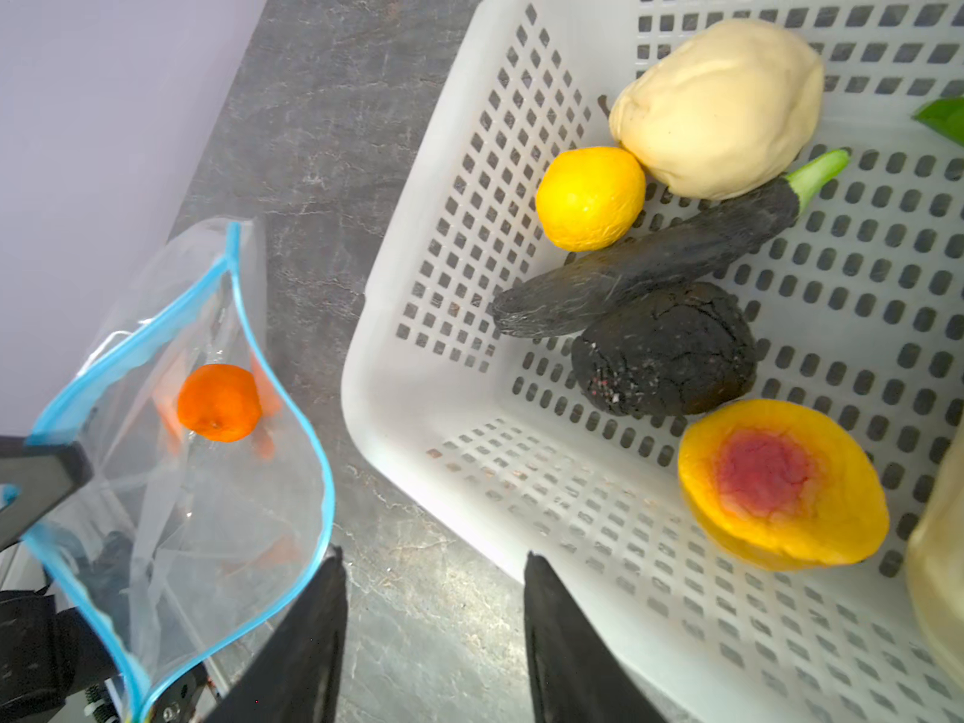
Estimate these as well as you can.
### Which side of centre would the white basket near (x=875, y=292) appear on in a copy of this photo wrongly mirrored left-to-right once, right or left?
Left

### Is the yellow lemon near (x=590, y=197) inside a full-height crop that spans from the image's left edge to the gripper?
No

